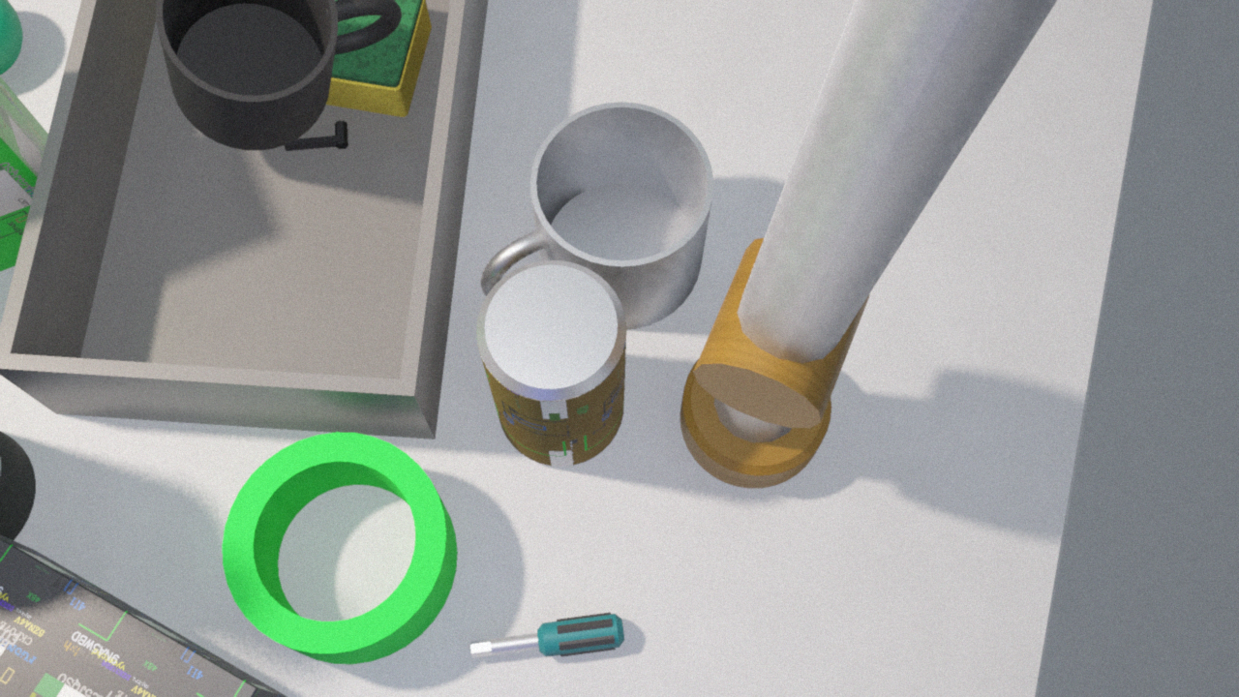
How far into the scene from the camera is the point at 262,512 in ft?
1.98

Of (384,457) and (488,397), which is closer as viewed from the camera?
(384,457)

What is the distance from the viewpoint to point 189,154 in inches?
28.15

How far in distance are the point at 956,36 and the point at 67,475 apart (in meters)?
0.53

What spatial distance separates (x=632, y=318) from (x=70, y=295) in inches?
11.48

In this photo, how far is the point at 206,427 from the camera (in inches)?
26.16

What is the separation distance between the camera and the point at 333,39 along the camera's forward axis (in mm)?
607

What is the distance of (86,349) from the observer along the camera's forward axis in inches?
26.58

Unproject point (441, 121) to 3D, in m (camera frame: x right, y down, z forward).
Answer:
(-0.090, -0.115, 0.641)

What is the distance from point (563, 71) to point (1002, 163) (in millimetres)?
256

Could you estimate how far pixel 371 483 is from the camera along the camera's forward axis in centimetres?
64.8

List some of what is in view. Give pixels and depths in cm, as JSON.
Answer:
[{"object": "screwdriver", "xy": [559, 638], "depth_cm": 61.2}, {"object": "can", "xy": [555, 360], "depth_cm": 54.9}]

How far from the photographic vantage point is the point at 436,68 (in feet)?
2.41

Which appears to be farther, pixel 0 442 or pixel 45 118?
pixel 45 118

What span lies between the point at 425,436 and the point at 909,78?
1.324 ft

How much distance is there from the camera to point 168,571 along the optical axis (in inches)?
25.15

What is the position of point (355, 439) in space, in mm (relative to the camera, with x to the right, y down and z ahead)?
(-127, 44, 613)

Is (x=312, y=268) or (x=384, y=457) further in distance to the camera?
(x=312, y=268)
